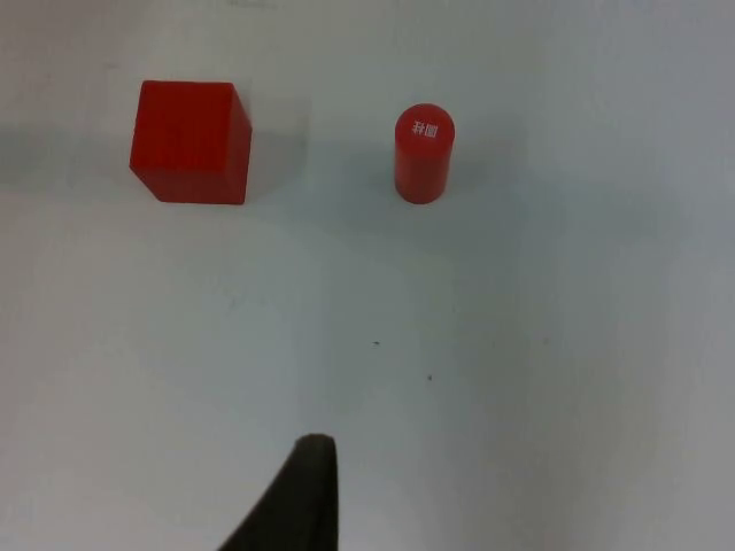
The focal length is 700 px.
Operator: Looking at the red cylinder, how wide is it?
Robot: 0.027 m
Operator: Is the breadth of the cube smaller than 0.16 m?
Robot: Yes
Operator: What's the distance between the red cylinder at pixel [425, 129] and the cube at pixel [190, 155]?
Robot: 0.119 m
Operator: Compute the depth of the red cylinder in camera coordinates.
Robot: 0.336 m
